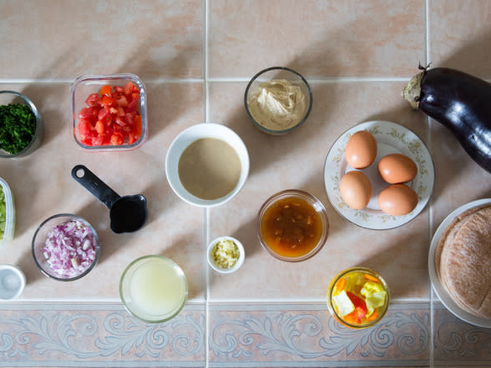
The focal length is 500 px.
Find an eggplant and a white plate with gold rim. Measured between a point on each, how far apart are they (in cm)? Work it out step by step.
Eggplant: pixel (486, 122), depth: about 68.0 cm
White plate with gold rim: pixel (384, 147), depth: about 73.0 cm
Offset in the image plane: about 12.7 cm
Depth offset = 73.0 - 68.0 = 5.0 cm
Distance = sqrt(offset in the image plane^2 + depth offset^2) = sqrt(12.7^2 + 5.0^2) = 13.6 cm
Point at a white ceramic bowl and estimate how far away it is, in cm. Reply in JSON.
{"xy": [187, 142], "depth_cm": 71.6}
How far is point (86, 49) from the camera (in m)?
0.76
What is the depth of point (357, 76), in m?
0.76
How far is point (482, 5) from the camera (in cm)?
76.3
